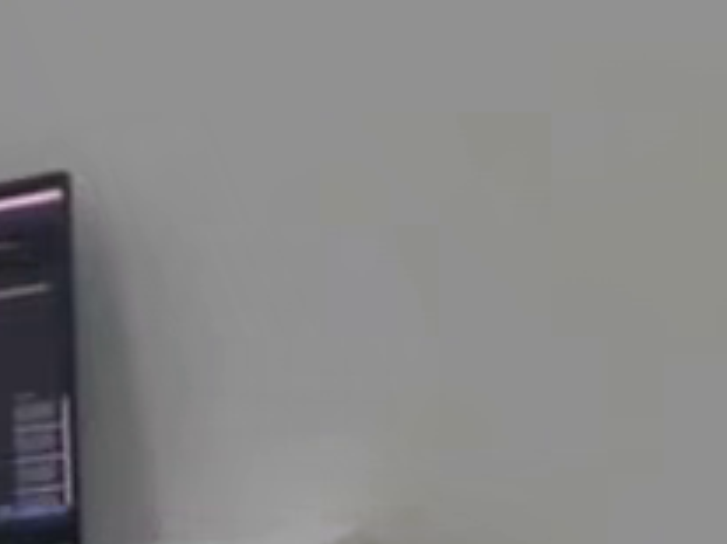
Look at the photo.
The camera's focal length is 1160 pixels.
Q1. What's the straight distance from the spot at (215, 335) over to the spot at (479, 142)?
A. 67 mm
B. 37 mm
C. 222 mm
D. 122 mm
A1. C

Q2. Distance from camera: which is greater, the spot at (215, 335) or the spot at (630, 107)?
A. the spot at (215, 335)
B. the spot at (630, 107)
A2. A

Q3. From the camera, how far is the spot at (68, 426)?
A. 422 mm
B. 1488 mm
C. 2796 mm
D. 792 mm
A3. D

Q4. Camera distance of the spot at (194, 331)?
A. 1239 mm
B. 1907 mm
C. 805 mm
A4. C

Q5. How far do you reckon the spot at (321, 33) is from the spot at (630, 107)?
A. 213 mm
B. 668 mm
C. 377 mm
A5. A

